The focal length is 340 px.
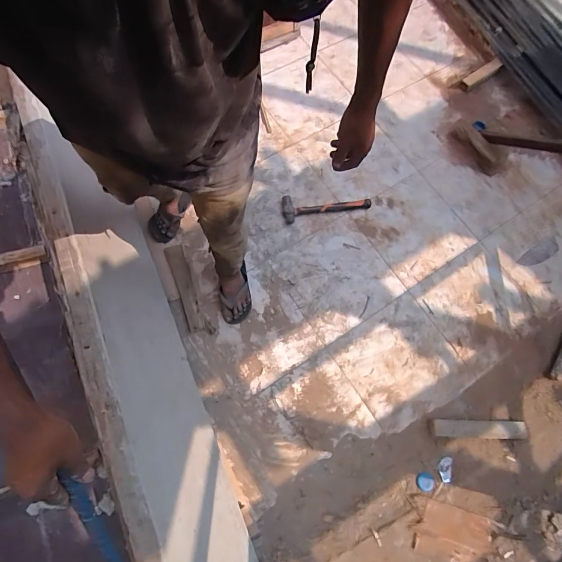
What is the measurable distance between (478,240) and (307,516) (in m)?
1.209

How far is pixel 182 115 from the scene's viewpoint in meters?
0.372

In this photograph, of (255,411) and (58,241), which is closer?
(58,241)

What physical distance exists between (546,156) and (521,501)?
1365mm

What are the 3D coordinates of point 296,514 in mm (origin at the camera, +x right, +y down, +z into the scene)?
(49, 728, 1066)

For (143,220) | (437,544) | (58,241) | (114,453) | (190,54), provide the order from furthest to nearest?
(143,220), (437,544), (58,241), (114,453), (190,54)

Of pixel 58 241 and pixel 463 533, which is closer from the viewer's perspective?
pixel 58 241

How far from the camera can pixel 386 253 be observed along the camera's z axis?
4.489 feet

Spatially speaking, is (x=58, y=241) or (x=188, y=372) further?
(x=188, y=372)

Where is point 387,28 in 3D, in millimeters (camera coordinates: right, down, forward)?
(141, -336, 455)

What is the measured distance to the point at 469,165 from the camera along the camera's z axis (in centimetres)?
147.9

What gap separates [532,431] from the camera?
3.940 ft

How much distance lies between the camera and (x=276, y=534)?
1.038 m

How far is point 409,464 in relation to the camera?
1145mm

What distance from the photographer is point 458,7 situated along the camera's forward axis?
166.5 cm

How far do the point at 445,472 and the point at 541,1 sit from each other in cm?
213.3

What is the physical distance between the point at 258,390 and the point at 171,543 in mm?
556

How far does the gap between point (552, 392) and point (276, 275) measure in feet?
3.603

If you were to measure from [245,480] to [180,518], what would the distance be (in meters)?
0.393

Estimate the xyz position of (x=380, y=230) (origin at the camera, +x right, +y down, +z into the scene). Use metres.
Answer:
(0.407, -0.207, 1.398)

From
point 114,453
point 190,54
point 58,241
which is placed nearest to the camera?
point 190,54

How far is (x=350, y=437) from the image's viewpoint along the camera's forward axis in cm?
114.7

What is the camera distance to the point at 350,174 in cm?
144.1
